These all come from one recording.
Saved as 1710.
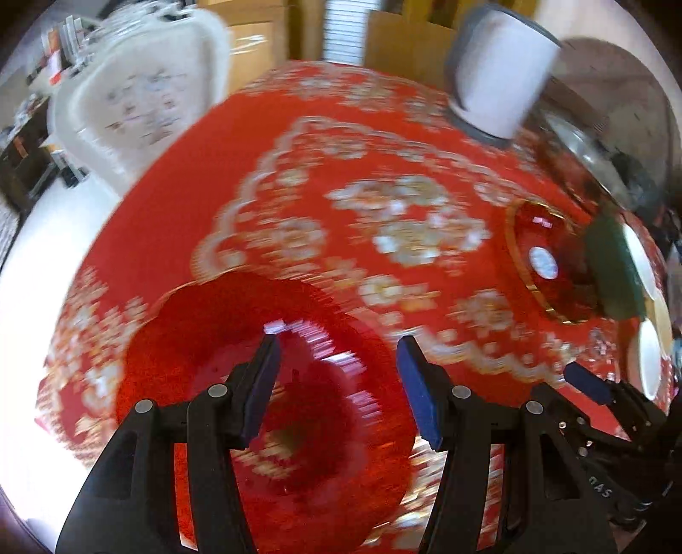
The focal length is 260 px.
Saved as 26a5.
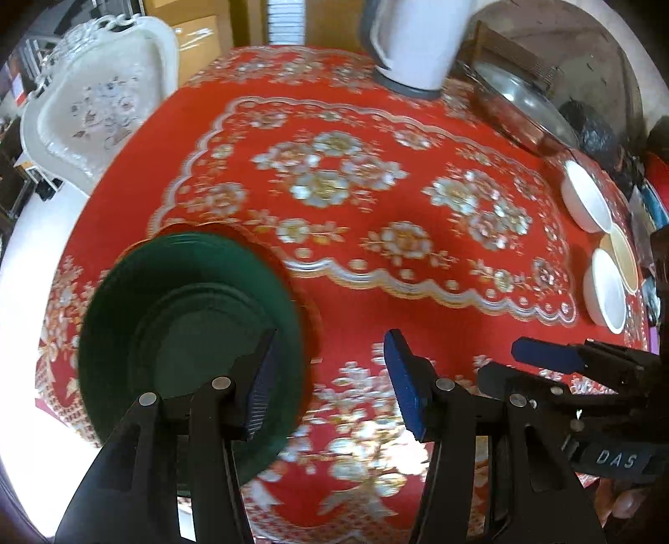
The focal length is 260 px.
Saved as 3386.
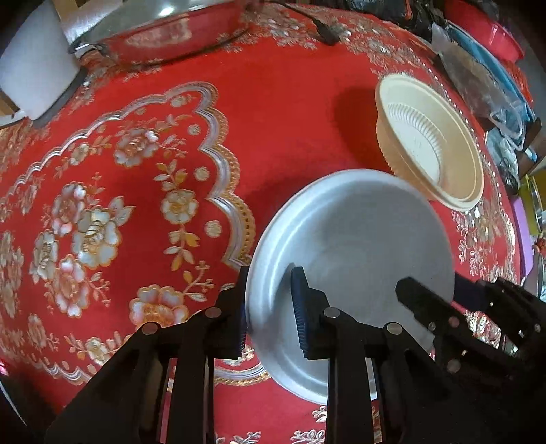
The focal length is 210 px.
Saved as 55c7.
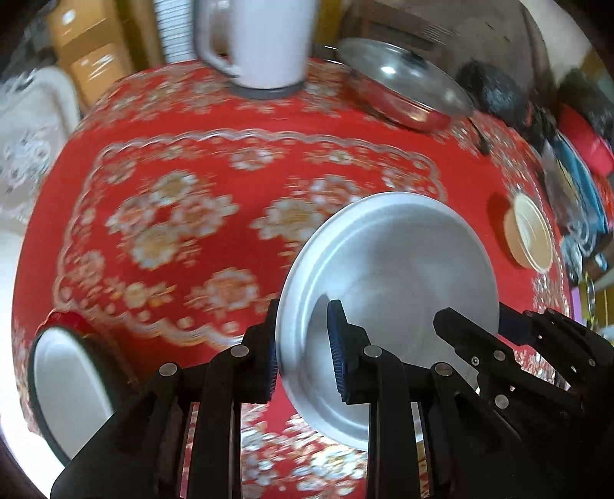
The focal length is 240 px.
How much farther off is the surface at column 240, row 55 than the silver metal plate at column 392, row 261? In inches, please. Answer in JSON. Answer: {"estimate_in": 5}
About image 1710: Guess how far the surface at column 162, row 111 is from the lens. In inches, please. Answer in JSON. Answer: {"estimate_in": 17}
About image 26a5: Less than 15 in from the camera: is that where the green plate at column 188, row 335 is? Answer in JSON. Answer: {"estimate": true}
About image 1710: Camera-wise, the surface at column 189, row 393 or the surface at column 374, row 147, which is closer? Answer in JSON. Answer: {"estimate": "surface at column 189, row 393"}
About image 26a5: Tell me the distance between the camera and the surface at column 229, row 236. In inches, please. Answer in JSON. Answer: {"estimate_in": 9}
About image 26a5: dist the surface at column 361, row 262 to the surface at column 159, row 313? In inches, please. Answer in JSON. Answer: {"estimate_in": 7}
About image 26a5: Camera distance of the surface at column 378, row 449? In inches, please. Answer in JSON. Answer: {"estimate_in": 7}
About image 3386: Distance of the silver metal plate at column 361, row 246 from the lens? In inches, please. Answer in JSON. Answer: {"estimate_in": 5}
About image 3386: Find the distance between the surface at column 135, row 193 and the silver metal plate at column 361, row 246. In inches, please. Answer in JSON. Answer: {"estimate_in": 7}
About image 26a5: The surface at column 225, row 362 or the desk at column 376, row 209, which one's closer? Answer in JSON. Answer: {"estimate": "surface at column 225, row 362"}
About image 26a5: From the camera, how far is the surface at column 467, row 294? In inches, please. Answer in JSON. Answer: {"estimate_in": 9}
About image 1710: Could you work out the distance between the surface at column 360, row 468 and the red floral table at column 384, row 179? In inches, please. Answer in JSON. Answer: {"estimate_in": 11}
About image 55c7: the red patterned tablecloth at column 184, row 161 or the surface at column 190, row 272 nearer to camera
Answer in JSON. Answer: {"estimate": "surface at column 190, row 272"}
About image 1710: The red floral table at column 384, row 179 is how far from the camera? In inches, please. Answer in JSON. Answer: {"estimate_in": 11}
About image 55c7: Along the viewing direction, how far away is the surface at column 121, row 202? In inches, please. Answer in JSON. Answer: {"estimate_in": 9}
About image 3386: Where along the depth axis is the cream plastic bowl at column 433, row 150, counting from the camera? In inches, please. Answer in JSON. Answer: {"estimate_in": 7}
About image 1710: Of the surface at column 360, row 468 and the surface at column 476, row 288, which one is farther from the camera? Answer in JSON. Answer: {"estimate": "surface at column 476, row 288"}
